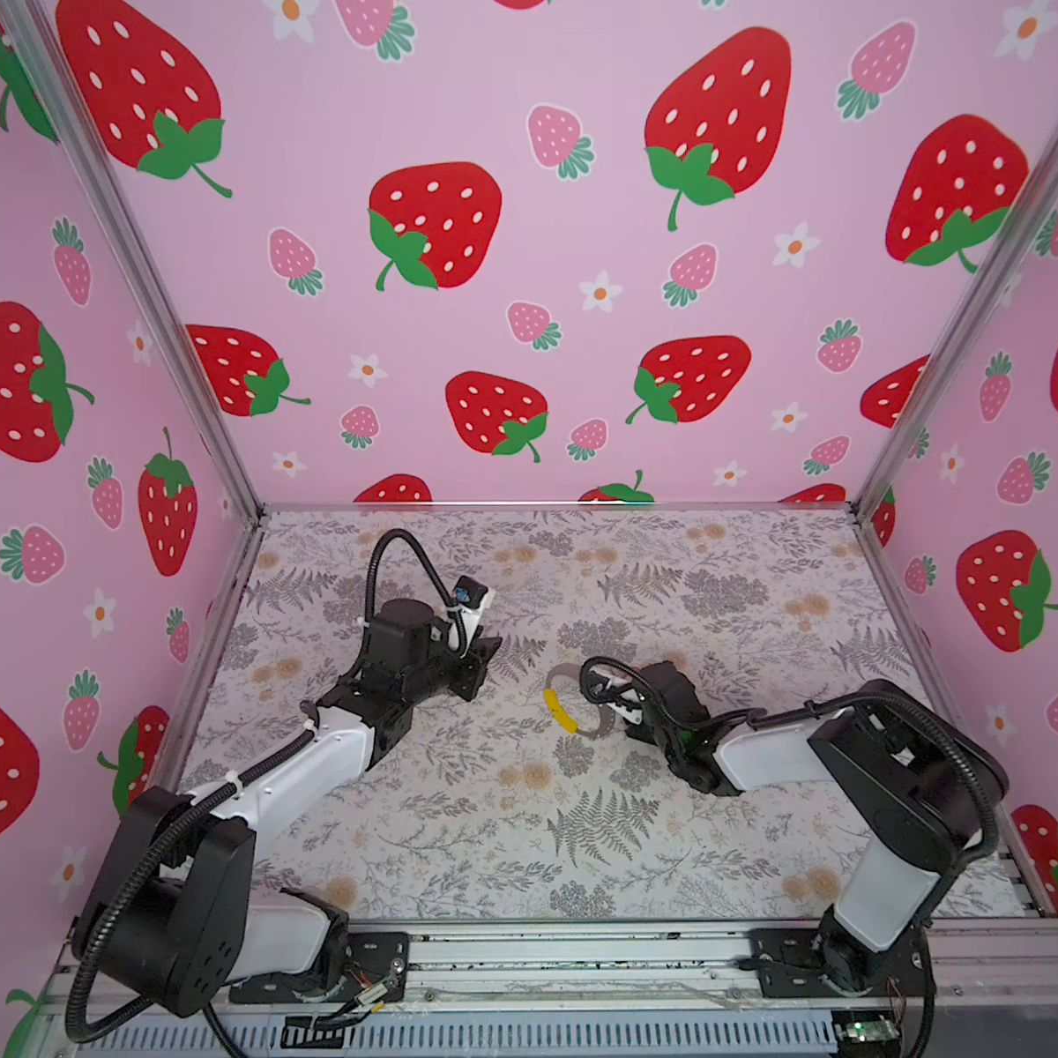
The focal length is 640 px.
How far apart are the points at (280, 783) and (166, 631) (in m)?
0.609
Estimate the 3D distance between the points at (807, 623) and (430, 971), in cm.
76.6
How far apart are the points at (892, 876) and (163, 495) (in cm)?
104.8
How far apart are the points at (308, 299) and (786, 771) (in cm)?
89.7
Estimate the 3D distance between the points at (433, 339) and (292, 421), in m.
0.296
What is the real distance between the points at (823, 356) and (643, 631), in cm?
53.2
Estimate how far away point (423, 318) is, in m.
0.989
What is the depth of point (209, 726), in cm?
96.4
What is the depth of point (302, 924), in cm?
61.3
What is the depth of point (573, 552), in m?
1.175
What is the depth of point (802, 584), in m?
1.130
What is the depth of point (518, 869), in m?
0.833
